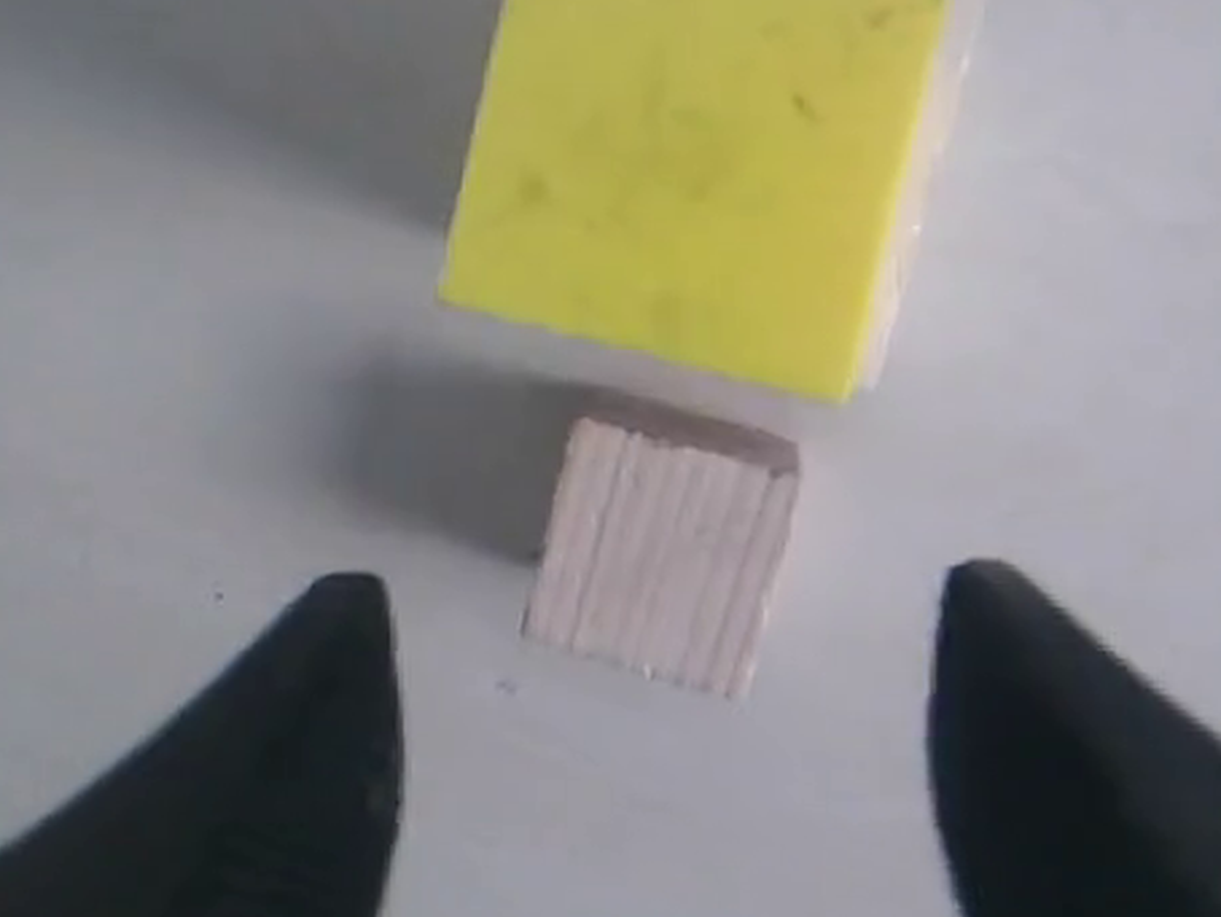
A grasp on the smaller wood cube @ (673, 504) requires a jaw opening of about 48 millimetres.
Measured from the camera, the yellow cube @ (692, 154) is 184 millimetres away.
